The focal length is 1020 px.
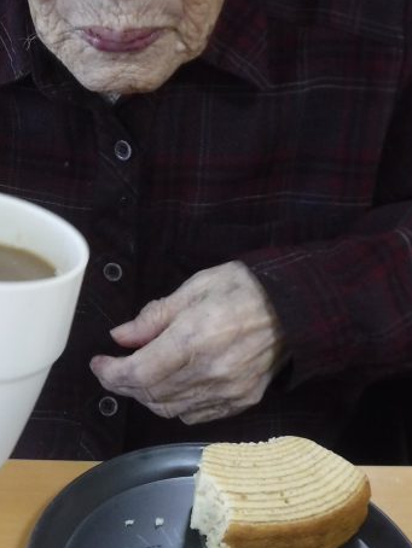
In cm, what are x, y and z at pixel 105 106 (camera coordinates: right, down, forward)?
(-10, -16, 98)

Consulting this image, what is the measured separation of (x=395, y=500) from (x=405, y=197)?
426mm

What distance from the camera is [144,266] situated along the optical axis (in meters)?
1.05

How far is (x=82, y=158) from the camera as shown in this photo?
101cm

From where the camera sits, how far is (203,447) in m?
0.77

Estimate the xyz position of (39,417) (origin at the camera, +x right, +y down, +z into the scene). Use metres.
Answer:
(-0.17, 0.15, 1.06)

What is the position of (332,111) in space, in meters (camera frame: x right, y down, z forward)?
(0.13, -0.17, 1.05)

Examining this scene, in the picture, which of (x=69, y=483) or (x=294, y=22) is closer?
(x=69, y=483)

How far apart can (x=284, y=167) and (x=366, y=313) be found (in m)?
0.19

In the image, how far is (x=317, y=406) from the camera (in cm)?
110

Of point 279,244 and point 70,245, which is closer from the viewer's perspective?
point 70,245

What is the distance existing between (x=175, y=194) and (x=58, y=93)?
0.16 m

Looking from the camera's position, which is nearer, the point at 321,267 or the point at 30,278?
the point at 30,278

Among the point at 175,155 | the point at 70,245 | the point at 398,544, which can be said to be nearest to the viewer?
the point at 70,245

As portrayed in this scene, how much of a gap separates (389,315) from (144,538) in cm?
36

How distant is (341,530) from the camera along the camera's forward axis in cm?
70

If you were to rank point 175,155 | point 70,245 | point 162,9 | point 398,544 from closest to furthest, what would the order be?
point 70,245 → point 398,544 → point 162,9 → point 175,155

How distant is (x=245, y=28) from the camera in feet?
3.28

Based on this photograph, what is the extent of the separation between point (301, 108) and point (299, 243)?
0.14 metres

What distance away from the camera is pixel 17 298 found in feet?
1.53

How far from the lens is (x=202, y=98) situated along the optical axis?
101 centimetres

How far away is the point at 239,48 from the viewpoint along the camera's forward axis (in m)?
1.00

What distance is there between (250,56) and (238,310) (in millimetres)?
266
